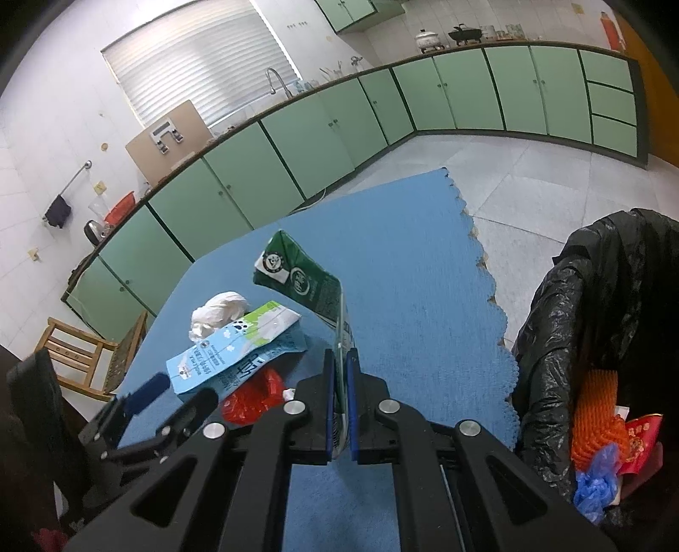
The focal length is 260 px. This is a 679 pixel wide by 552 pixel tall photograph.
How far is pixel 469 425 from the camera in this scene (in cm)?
6.4

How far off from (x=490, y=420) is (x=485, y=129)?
2.29 meters

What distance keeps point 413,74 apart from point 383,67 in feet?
0.94

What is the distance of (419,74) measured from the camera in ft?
5.23

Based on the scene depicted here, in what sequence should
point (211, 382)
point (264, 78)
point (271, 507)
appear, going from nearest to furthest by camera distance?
1. point (271, 507)
2. point (211, 382)
3. point (264, 78)

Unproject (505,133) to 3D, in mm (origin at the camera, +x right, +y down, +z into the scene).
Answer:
(1291, -1218, 1470)

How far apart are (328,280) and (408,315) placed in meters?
0.08

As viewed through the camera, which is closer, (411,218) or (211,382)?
(211,382)

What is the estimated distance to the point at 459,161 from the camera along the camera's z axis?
1.46 metres

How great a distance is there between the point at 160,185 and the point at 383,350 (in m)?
1.66

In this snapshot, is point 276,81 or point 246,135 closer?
point 246,135

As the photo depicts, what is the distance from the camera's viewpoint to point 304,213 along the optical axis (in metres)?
0.43

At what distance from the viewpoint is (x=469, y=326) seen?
0.17m

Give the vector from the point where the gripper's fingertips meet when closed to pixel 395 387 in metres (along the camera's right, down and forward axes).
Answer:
(0.035, 0.029, 0.033)

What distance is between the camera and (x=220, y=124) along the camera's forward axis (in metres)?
1.63

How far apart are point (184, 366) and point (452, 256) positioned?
24.3cm

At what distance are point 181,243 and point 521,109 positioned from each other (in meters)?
2.53

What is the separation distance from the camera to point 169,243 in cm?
136.4

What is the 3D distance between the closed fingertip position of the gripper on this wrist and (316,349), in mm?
91

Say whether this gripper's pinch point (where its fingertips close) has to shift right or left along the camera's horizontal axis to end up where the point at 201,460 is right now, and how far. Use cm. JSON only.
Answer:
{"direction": "left", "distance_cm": 3.7}

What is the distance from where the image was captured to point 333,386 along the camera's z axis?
0.301 ft

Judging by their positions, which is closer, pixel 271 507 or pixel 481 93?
pixel 271 507

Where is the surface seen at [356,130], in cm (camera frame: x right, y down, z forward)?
(12.6, -126.8, 180.8)

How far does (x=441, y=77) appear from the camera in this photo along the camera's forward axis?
1482 mm

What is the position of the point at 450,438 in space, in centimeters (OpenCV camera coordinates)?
(3.4, 4.6, 6.6)

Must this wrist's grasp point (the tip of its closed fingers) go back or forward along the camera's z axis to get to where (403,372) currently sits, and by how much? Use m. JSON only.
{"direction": "forward", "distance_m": 0.038}

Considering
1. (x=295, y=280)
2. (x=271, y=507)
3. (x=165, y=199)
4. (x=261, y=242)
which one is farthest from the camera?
(x=165, y=199)
